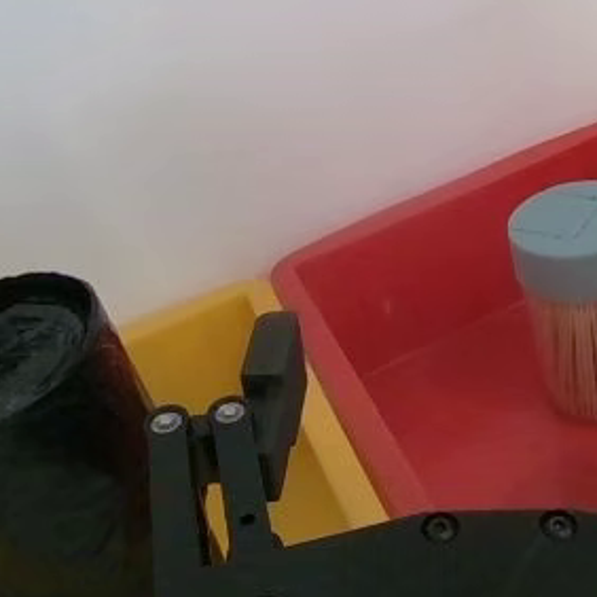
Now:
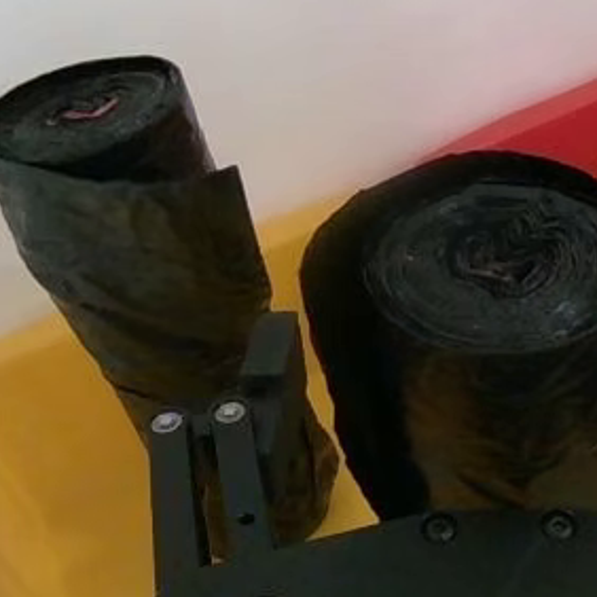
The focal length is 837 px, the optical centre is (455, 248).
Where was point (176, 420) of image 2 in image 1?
on the gripper
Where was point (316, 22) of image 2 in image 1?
[149, 139]
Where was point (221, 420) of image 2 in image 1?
on the gripper
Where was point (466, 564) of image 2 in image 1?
on the gripper
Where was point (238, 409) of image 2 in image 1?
on the gripper
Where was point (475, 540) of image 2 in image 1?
on the gripper
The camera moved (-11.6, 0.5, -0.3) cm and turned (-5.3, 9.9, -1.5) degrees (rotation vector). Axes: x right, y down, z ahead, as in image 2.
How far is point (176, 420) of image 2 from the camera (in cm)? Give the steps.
Same point in image 1: it moves with the camera, so can't triangulate
Depth: about 14.9 cm
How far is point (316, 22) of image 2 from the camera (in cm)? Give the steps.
Same point in image 1: (149, 139)
Lens distortion: small
With the camera's turn undone = (149, 139) rotated by (5.3, -9.9, 1.5) degrees = (-31, 35)
Disparity in x = -31 - 316 = -347 px
Pixels from centre = -31 - 455 = -486 px
Depth = (focal length * move right - pixels from centre * move ahead) / disparity = (837 * (-11.6) - (-486) * (-0.3)) / (-347) = (-9709.2 - 145.8) / (-347) = -9855 / (-347) = 28.4 cm
